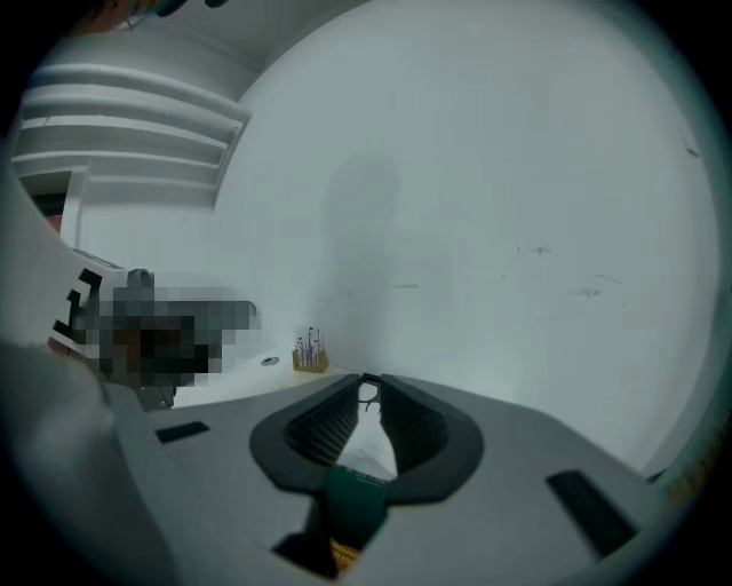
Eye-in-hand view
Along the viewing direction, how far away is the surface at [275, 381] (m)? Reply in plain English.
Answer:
The surface at [275, 381] has a depth from the camera of 0.426 m.
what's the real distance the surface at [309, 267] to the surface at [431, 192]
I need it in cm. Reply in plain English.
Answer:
The direct distance between the surface at [309, 267] and the surface at [431, 192] works out to 37.9 cm.
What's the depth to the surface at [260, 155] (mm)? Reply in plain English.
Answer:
Along the camera's viewing axis, the surface at [260, 155] is 564 mm out.
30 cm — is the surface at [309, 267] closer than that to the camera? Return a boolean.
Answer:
False
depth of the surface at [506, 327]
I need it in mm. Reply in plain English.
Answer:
The distance between the lens and the surface at [506, 327] is 275 mm.
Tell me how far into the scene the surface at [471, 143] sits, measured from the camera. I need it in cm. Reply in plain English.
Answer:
The depth of the surface at [471, 143] is 25.1 cm.
